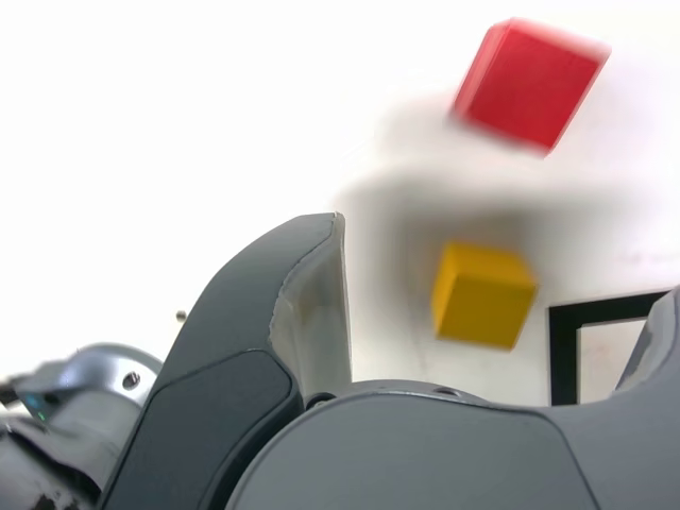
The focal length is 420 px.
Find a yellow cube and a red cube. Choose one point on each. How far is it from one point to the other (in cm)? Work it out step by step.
Yellow cube: pixel (483, 294), depth ≈ 20.1 cm
Red cube: pixel (528, 84), depth ≈ 15.9 cm
Difference in the image plane ≈ 8.5 cm
Depth difference = 20.1 − 15.9 = 4.2 cm
Distance = √(difference in the image plane² + depth difference²) = √(8.5² + 4.2²) = 9.5 cm
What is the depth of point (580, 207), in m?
0.22
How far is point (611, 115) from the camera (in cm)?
19.8
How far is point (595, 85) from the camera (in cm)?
19.3
